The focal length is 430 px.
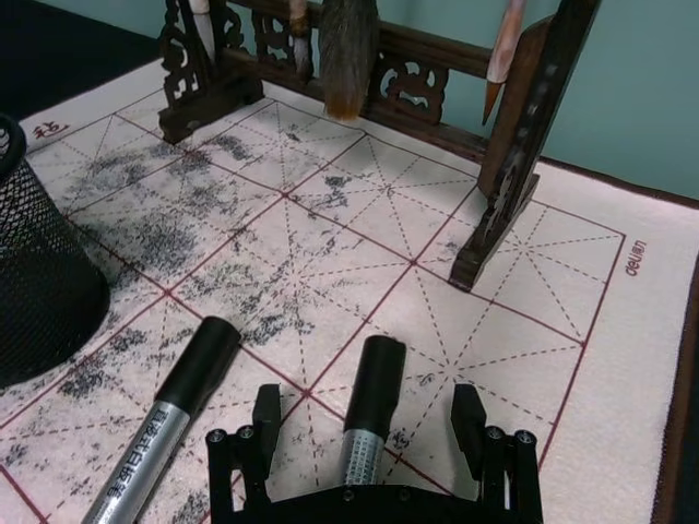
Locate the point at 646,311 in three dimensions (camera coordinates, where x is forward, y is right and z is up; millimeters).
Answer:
(232, 163, -27)

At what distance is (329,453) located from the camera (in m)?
0.184

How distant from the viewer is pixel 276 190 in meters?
0.300

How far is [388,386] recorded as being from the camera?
18.6 cm

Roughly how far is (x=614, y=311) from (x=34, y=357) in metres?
0.294

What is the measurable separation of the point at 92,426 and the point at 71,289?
0.065 metres

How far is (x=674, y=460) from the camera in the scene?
177 millimetres

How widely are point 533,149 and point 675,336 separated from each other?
0.407 feet

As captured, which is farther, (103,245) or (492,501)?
(103,245)

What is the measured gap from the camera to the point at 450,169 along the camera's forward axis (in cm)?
32.0

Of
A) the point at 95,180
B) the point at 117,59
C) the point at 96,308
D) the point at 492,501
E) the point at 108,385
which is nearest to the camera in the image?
the point at 492,501

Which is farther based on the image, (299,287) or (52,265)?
(299,287)

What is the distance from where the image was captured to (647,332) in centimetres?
22.3

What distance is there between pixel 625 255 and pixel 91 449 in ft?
0.990

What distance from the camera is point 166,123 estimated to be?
0.330m

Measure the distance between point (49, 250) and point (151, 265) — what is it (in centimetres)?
6.7

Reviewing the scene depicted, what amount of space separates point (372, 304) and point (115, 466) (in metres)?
0.140

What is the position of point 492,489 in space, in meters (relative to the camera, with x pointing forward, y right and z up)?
(0.122, 0.041, -0.065)

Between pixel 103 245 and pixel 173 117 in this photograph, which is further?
pixel 173 117

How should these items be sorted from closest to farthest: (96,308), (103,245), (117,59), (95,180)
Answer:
(96,308) < (103,245) < (95,180) < (117,59)

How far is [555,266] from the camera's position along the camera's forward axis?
254 millimetres

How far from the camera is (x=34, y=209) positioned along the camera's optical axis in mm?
179

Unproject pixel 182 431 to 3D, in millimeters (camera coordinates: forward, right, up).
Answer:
(189, -72, -75)
